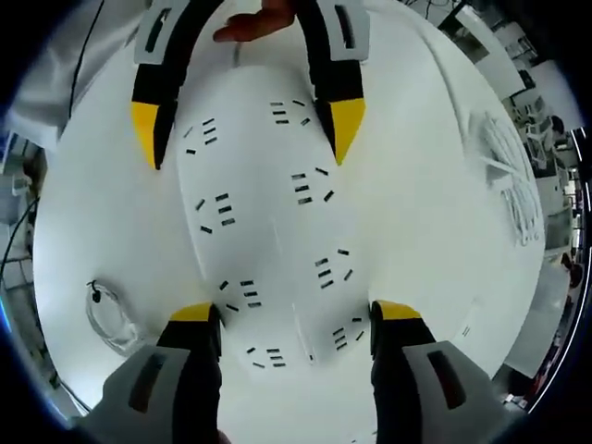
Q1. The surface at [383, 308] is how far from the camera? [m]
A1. 0.088 m

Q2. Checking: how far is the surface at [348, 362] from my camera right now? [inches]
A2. 5.1 in

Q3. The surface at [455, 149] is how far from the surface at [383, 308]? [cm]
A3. 18.1 cm

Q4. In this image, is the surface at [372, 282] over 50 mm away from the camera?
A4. Yes

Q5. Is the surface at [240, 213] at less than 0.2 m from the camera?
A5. Yes

